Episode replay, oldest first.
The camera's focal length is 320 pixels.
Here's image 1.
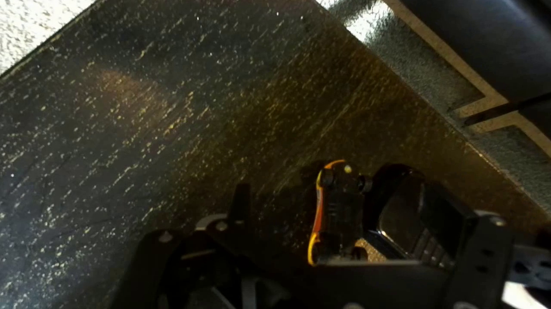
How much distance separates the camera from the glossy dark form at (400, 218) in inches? 7.7
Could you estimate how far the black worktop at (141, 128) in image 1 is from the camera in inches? 7.2
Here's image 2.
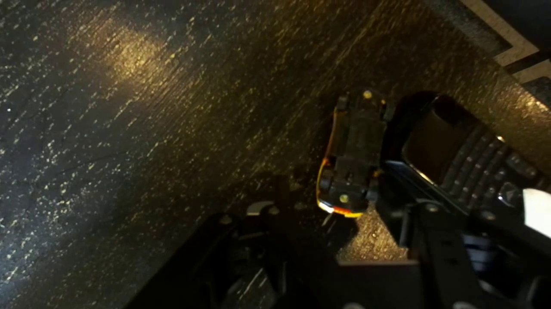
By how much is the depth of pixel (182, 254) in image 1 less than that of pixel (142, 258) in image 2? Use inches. 2.1
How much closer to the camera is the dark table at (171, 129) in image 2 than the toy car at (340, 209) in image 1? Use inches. 1.0
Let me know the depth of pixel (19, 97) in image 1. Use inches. 6.7
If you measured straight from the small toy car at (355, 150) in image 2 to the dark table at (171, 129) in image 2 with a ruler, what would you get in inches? 3.9
